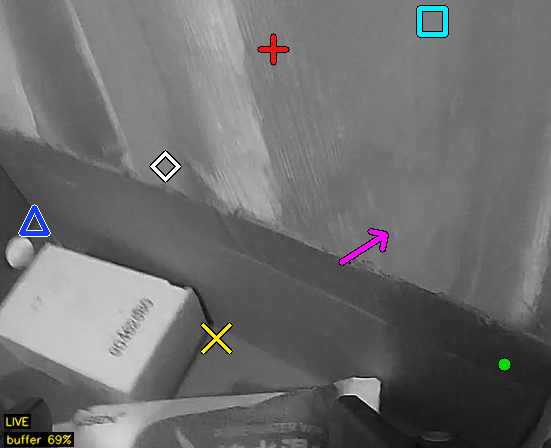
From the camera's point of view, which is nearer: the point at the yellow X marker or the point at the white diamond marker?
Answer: The point at the yellow X marker is closest.
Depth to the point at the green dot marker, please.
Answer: Close to 174 mm.
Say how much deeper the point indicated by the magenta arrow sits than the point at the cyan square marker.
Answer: Depth difference is 77 mm.
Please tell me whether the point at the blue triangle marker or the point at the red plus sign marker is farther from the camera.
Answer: Farther: the point at the blue triangle marker
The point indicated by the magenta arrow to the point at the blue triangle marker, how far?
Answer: 207 mm or so.
